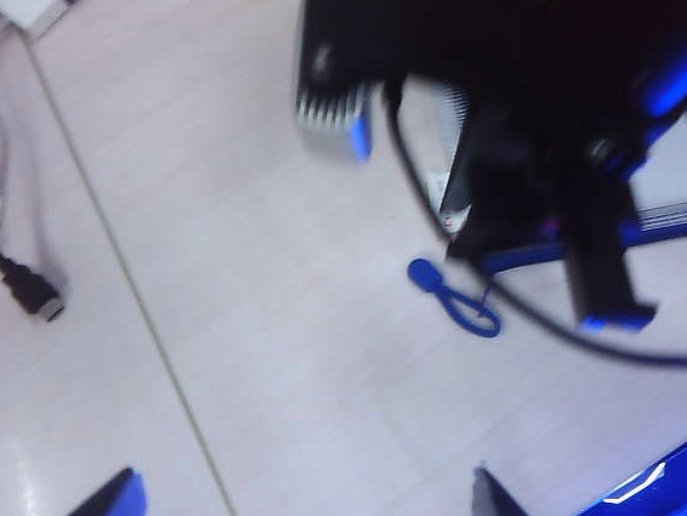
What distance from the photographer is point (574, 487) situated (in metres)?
0.261

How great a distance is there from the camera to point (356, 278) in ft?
1.054

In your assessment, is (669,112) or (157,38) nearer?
(669,112)

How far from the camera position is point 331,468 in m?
0.286

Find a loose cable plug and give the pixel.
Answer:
[30,291]

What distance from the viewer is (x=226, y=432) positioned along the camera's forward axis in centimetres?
30.2

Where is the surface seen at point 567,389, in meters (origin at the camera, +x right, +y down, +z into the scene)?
(0.114, 0.067, 0.278)

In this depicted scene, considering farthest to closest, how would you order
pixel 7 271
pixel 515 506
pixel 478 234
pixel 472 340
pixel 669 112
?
1. pixel 7 271
2. pixel 472 340
3. pixel 478 234
4. pixel 669 112
5. pixel 515 506

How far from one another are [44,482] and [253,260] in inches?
6.65

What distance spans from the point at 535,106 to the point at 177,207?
25.6 centimetres

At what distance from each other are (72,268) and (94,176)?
6.7 cm

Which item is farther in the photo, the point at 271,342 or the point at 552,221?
the point at 271,342

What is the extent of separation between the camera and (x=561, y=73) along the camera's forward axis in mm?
163

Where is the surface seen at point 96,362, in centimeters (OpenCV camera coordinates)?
(-14.7, 6.2, 33.2)

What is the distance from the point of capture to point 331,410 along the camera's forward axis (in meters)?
0.296

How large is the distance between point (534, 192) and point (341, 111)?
70 millimetres

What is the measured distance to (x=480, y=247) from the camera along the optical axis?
23.7 centimetres

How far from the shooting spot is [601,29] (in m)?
0.152
